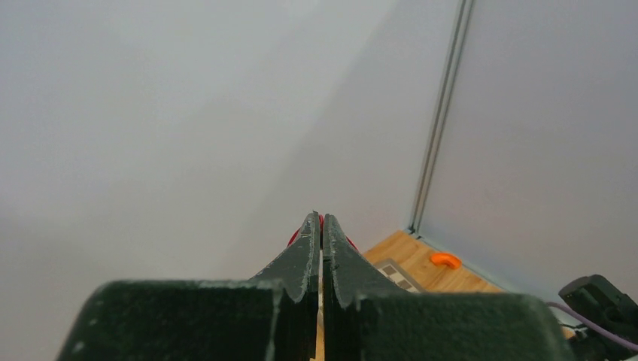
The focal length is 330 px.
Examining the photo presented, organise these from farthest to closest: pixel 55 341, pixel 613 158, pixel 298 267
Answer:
pixel 613 158 > pixel 55 341 > pixel 298 267

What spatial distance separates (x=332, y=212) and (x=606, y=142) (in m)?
0.608

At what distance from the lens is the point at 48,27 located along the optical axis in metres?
0.323

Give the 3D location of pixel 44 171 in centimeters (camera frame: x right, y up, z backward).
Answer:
(-32.0, 1.3, -36.7)

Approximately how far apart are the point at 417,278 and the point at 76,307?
0.756m

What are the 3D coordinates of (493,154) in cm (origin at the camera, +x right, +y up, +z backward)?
(44.8, 7.7, -86.3)

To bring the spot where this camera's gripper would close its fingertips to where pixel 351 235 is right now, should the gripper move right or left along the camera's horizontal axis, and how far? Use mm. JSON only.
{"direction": "right", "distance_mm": 74}

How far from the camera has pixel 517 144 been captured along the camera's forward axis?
811mm

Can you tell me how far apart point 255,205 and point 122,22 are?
34.5 centimetres

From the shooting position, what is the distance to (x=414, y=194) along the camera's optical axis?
1053 millimetres

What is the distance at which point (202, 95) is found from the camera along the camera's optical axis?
45.8 centimetres

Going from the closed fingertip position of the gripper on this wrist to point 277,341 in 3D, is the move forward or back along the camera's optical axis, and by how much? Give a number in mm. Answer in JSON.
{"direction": "back", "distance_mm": 115}

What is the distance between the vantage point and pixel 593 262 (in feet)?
2.526

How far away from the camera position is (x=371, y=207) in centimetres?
89.7

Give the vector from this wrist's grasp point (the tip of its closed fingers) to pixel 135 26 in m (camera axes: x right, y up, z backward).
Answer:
(-0.217, 0.199, -0.222)

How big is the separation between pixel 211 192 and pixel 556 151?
0.766 meters

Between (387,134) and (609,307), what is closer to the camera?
(609,307)

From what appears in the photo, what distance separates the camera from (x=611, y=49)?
635mm

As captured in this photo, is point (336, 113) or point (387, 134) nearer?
point (336, 113)

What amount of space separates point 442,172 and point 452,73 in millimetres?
292

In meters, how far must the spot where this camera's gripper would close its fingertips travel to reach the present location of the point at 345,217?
0.686

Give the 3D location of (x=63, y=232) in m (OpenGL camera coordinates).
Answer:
(-0.329, -0.061, -0.404)

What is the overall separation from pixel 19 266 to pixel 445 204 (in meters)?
0.977

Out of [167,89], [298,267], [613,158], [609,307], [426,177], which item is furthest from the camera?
[426,177]

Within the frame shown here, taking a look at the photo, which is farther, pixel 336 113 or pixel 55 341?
pixel 336 113

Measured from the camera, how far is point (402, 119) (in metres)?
0.829

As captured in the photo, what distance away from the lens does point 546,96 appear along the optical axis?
0.734 m
